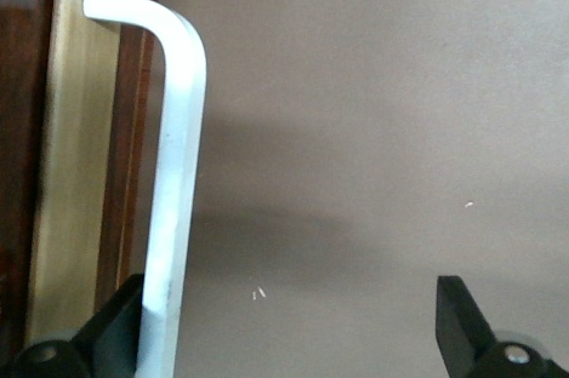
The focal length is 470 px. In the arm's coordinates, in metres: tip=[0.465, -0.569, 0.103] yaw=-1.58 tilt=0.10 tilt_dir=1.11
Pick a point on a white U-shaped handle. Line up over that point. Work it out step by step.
White U-shaped handle: at (182, 45)
Going straight down, the gripper lands at: (328, 221)
Offset right in the picture ≈ -0.023 m
Offset up in the picture ≈ 0.085 m
Picture right, in the arm's axes = (cos(yaw), sin(yaw)) = (cos(-1.58), sin(-1.58)) = (-0.009, -1.000)
Picture up, in the arm's axes = (-sin(yaw), cos(yaw)) = (1.000, -0.009)
Move = offset right × picture right + offset up × picture up = -0.023 × (-0.009, -1.000) + 0.085 × (1.000, -0.009) = (0.085, 0.022) m
Target = tip + move = (0.465, -0.569) + (0.085, 0.022) = (0.550, -0.547) m
Distance to move = √(0.085² + 0.022²) = 0.088 m
Lined up already (within 0.02 m)? 0.088 ≥ 0.02, so no
